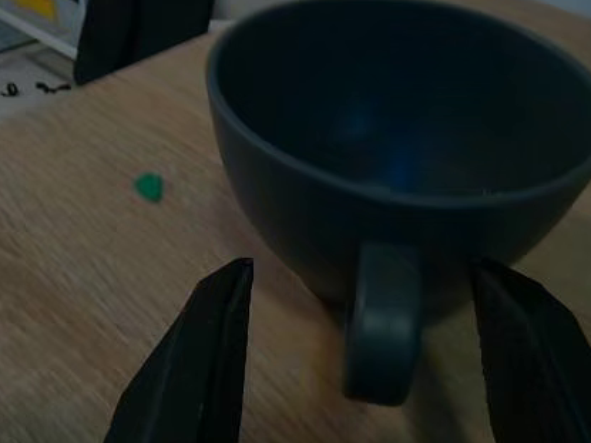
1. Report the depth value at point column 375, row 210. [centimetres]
10.3 cm
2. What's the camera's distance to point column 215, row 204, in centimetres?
19.2 cm
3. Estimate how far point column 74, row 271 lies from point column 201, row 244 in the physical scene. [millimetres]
37 mm
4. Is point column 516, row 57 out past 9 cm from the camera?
Yes
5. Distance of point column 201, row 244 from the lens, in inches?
7.0 in
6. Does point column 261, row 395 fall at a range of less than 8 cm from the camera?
No
